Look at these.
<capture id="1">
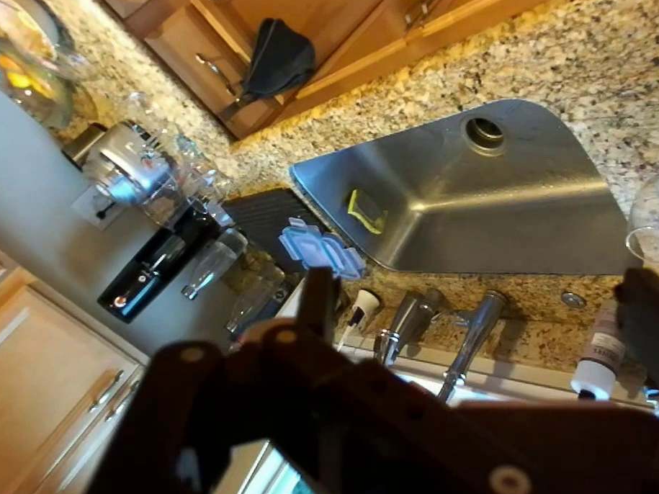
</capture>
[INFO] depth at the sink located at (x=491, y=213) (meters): 1.23
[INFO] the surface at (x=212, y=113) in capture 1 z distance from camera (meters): 1.34
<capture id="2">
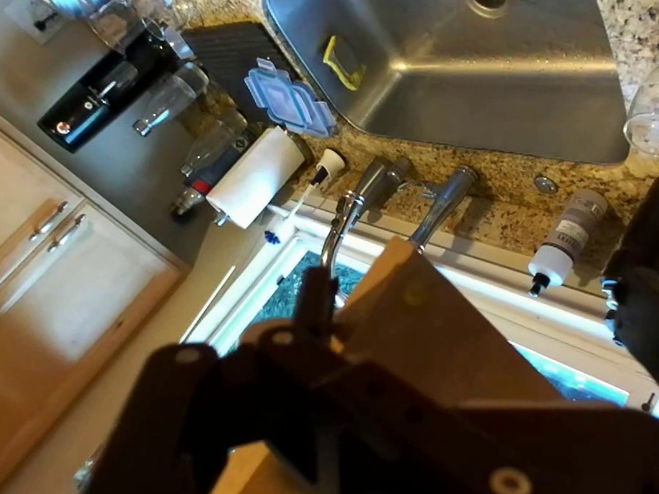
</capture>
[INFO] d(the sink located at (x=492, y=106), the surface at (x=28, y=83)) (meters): 1.32
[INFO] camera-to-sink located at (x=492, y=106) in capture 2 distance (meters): 1.07
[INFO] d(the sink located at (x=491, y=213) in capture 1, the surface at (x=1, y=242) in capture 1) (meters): 1.40
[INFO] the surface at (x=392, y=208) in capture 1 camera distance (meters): 1.42
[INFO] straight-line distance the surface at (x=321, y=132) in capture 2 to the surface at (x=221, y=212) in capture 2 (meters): 0.42
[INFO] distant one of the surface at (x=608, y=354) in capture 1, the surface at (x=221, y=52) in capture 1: surface at (x=221, y=52) in capture 1
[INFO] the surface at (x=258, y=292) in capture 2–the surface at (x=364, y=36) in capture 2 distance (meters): 0.77
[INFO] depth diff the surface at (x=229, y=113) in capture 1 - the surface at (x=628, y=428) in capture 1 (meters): 1.28
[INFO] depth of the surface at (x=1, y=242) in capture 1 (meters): 1.64
